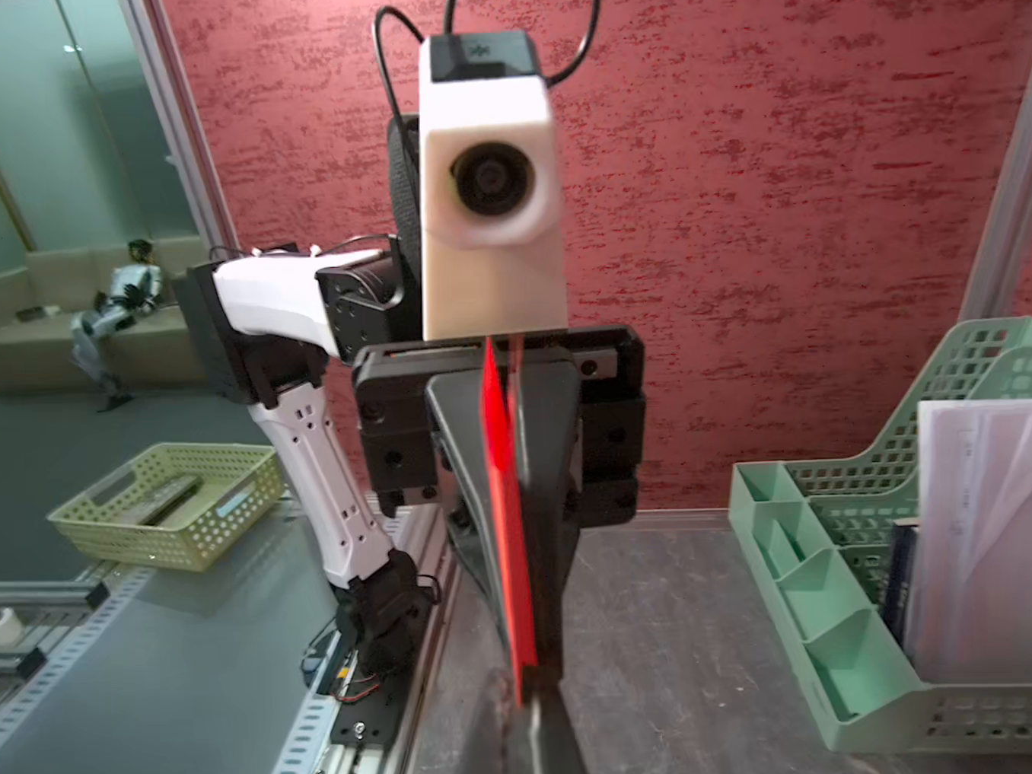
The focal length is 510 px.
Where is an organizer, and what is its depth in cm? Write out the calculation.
Position in the image: (223, 516)
Edges: (61, 505), (267, 508)
Size in pixels = √((267 − 61)² + (508 − 505)²) = 206 px
Actual size ≈ 32.6 cm
Depth = focal length × actual size ÷ size in pixels = 510 × 32.6 ÷ 206 = 80.7 cm
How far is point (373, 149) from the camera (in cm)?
67.1
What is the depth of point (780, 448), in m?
0.798
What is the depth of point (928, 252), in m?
0.655
